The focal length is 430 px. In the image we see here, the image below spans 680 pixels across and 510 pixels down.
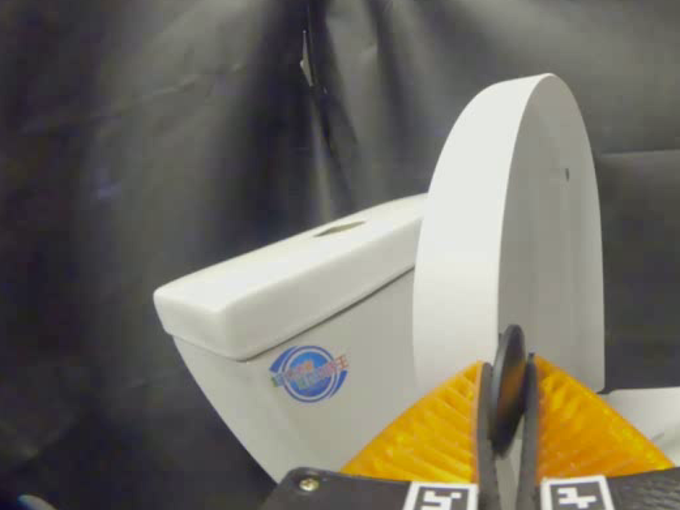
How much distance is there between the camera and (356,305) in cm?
26.8

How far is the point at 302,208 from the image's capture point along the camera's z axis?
659 mm

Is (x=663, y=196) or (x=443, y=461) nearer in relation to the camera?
(x=443, y=461)

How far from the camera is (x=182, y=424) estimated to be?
50.0 cm

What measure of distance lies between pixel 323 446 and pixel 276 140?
0.517m

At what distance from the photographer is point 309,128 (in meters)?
0.689

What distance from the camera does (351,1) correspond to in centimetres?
66.7

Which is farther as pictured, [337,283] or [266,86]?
[266,86]

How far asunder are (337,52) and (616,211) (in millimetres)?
566

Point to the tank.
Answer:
(289, 307)

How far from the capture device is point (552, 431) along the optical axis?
9.2 cm

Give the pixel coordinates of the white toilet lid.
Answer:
(510,215)

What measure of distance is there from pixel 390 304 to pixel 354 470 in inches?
8.01

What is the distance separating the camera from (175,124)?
1.736 ft

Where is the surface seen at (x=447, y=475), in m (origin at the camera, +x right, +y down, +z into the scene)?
(0.018, 0.058, 0.084)

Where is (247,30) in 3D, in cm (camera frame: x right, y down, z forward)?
(-17.7, -37.3, 57.2)

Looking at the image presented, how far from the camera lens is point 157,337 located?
507 millimetres

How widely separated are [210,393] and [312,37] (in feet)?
2.278

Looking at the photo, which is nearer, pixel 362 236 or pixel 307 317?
pixel 307 317
